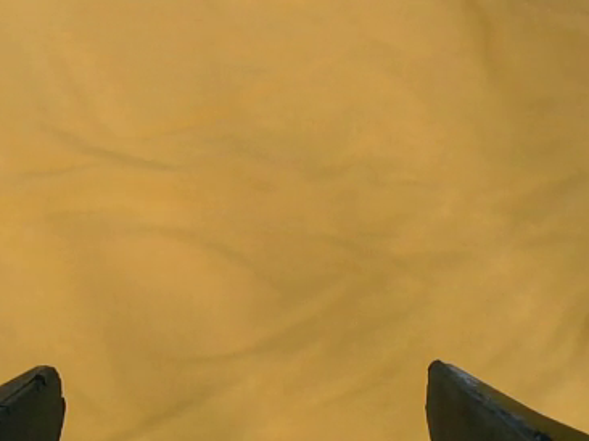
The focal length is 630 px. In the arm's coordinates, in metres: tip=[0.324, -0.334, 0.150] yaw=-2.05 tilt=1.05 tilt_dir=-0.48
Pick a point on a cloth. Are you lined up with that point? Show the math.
Cloth: at (234, 169)
Spot straight below the gripper: (248, 398)
Offset right in the image ≈ -0.005 m
Offset up in the image ≈ 0.103 m
Image right, in the arm's axes = (cos(yaw), sin(yaw)) = (cos(-2.05), sin(-2.05)) = (-0.461, -0.887)
Image up, in the arm's axes = (-sin(yaw), cos(yaw)) = (0.887, -0.461)
Move = offset right × image right + offset up × image up = -0.005 × (-0.461, -0.887) + 0.103 × (0.887, -0.461) = (0.094, -0.043) m
Target = tip + move = (0.324, -0.334) + (0.094, -0.043) = (0.418, -0.377) m
Length of the move = √(0.094² + (-0.043)²) = 0.103 m
Lined up (within 0.02 m)? 0.103 ≥ 0.02, so no
